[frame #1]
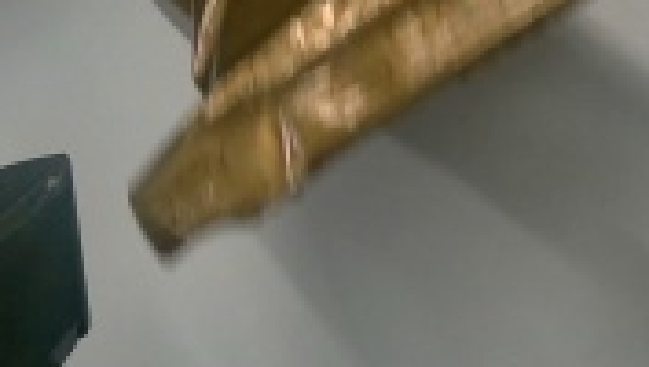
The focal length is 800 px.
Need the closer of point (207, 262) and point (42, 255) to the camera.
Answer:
Point (42, 255).
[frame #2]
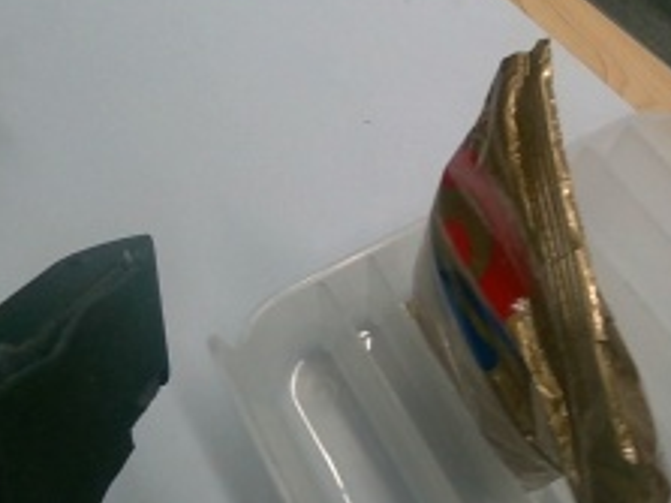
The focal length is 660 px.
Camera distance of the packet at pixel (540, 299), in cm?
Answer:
11.7 centimetres.
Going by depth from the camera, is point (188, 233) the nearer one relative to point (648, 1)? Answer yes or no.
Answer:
Yes.
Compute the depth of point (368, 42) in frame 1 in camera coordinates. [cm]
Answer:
9.3 centimetres.
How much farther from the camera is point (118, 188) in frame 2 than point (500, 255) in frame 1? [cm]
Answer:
19.1 centimetres.
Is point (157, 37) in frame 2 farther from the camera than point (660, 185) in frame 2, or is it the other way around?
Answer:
Point (157, 37) in frame 2.
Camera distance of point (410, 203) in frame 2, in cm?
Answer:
33.3 centimetres.
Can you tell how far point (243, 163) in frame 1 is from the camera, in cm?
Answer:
9.7 centimetres.
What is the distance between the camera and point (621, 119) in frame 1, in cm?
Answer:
15.5 centimetres.
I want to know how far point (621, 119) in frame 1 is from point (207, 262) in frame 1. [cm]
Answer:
9.5 centimetres.
